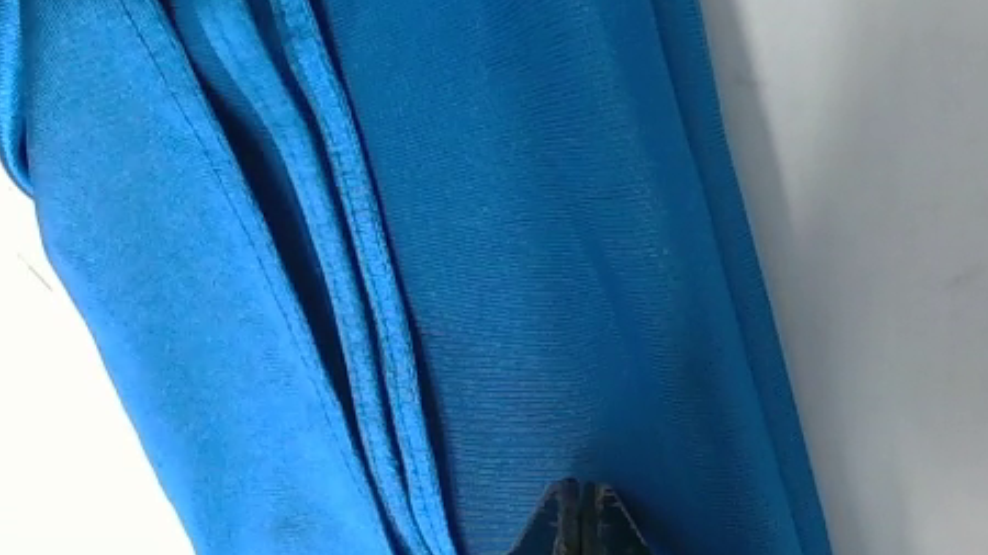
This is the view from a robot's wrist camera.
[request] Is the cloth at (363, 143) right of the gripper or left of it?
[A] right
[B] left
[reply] [B]
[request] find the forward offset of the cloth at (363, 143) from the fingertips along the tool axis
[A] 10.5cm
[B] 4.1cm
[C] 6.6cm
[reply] [B]
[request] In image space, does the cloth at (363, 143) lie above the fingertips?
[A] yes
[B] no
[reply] [A]
